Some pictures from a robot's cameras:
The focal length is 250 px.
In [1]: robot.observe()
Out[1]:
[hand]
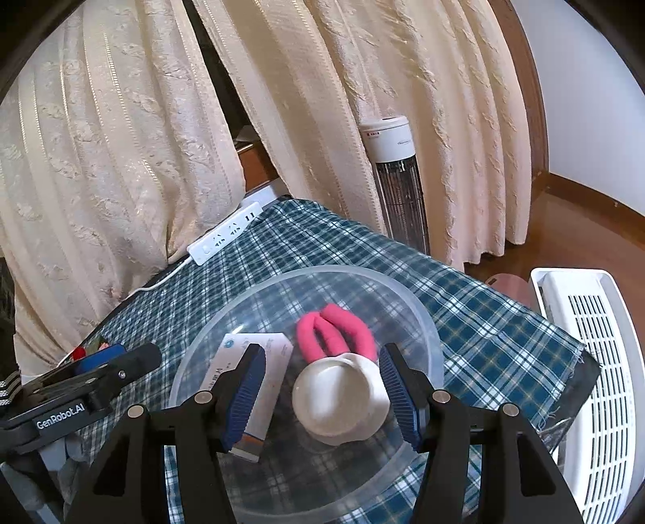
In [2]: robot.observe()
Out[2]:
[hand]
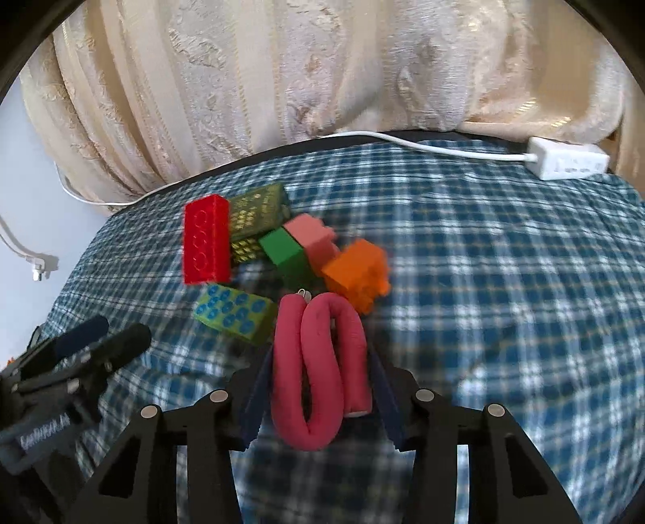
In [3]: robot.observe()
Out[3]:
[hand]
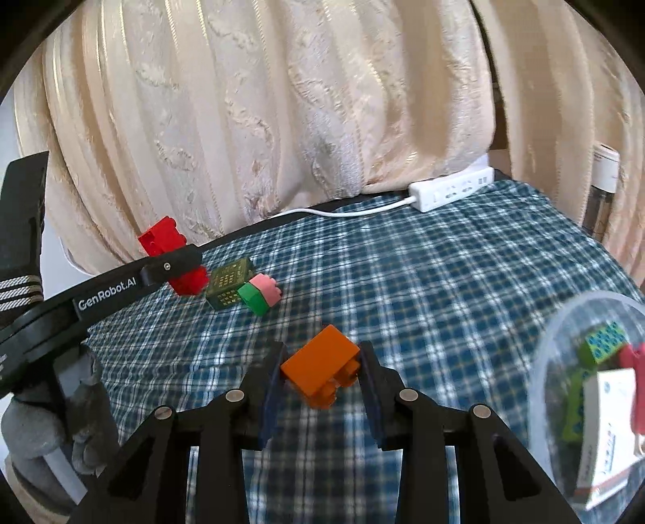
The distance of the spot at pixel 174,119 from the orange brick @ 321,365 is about 19.9 inches.
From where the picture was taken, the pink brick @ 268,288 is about 11.8 inches away.
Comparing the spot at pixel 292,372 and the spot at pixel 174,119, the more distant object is the spot at pixel 174,119.
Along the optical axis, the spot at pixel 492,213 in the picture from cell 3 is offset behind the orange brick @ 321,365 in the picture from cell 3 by 8.4 inches.
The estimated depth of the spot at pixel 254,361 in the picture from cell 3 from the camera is 9.9 inches.
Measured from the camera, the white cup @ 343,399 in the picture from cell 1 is 5.3 inches away.
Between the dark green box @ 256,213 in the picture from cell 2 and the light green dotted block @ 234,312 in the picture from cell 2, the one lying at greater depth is the dark green box.
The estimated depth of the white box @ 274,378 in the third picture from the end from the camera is 6.5 inches.
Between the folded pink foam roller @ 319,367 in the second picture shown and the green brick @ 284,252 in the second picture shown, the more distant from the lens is the green brick.
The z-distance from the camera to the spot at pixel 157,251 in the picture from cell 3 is 5.9 inches.
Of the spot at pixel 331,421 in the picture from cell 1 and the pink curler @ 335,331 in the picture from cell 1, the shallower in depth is the spot at pixel 331,421 in the picture from cell 1.
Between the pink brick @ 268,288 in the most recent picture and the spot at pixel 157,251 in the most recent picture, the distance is 6.4 inches.
